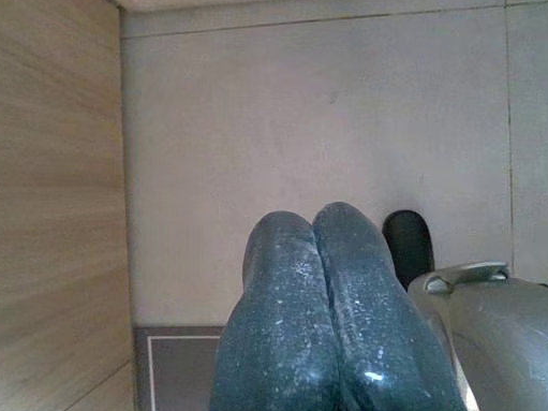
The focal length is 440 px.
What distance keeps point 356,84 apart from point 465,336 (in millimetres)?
432

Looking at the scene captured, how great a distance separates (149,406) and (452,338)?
1.761ft

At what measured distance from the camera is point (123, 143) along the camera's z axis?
64.9cm

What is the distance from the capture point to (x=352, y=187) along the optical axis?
2.010ft

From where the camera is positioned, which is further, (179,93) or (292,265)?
(179,93)

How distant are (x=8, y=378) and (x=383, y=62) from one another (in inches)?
22.73

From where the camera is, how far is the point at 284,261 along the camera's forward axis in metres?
0.07

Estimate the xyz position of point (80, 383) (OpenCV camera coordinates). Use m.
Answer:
(-0.228, 0.210, 0.501)

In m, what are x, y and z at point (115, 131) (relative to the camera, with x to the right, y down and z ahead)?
(-0.222, -0.104, 0.598)

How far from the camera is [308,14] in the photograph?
23.98 inches

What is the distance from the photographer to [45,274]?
44.6cm

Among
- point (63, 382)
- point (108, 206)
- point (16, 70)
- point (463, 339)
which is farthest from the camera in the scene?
point (108, 206)

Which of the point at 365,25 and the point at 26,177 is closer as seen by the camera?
the point at 26,177

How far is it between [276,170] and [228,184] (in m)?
0.07

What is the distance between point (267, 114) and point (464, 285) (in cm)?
40.5

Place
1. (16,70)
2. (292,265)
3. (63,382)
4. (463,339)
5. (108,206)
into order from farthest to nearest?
(108,206) > (63,382) > (16,70) > (463,339) > (292,265)

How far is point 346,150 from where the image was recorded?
61.2 cm

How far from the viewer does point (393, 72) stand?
0.60 metres

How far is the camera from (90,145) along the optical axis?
539mm

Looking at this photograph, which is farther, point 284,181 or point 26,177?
point 284,181

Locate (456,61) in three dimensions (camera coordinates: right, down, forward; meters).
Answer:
(0.255, -0.201, 0.588)

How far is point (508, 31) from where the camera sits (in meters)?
0.58

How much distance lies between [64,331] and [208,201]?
0.26m
